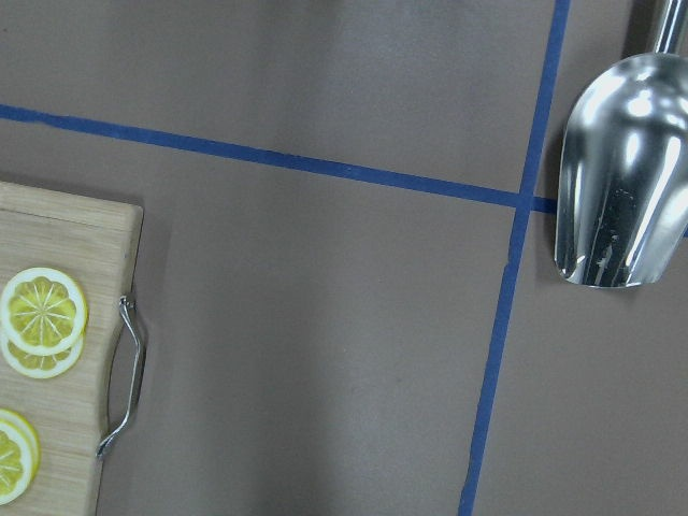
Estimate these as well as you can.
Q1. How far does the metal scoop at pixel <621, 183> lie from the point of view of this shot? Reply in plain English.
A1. It's roughly 31.4 centimetres from the lens.

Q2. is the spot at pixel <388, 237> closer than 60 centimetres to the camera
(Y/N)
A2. Y

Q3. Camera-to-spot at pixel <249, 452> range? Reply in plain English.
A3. The spot at pixel <249, 452> sits about 35.6 centimetres away.

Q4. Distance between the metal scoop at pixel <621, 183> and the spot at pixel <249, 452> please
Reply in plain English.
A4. Close to 30.9 centimetres.

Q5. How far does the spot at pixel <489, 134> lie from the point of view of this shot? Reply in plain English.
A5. Depth: 34.5 centimetres.

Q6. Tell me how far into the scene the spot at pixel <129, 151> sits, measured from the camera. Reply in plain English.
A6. Close to 35.2 centimetres.

